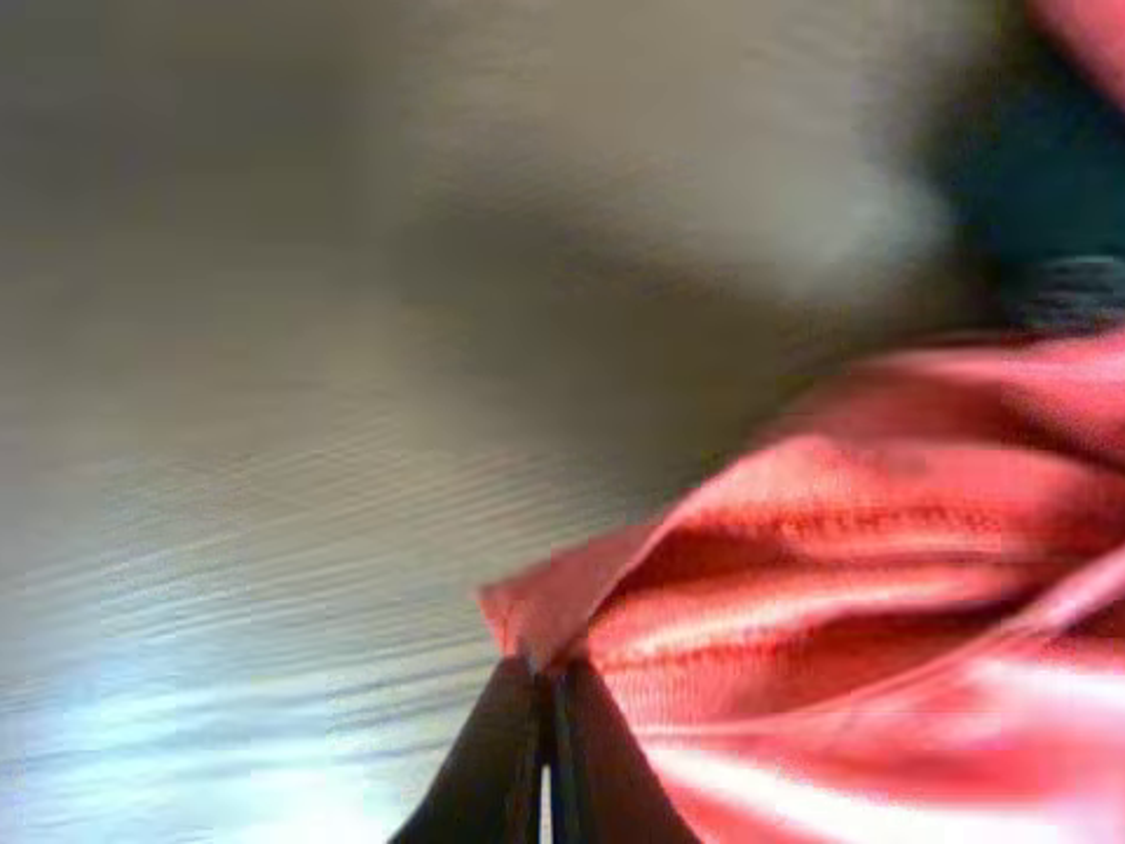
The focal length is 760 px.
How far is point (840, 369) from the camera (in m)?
0.143
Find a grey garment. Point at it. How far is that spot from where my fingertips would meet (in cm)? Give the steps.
Where the fingertips would meet: at (542, 699), depth ≈ 9.5 cm
Grey garment: at (1079, 294), depth ≈ 13.2 cm
Ahead = object depth − fingertip depth = 13.2 − 9.5 = 3.7 cm
Right of the fingertips ≈ 9.4 cm
Down from the fingertips ≈ -5.7 cm
Total distance = √(ahead² + right² + down²) = √(3.7² + 9.4² + (-5.7)²) = 11.6 cm
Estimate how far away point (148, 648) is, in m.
0.191
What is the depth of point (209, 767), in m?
0.200
